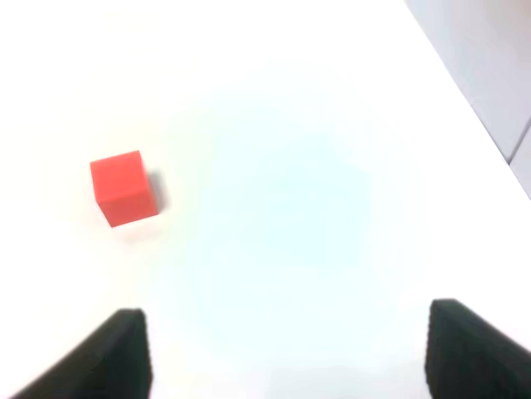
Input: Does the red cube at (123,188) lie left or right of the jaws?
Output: Left.
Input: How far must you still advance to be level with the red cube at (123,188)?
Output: 20.8 centimetres.
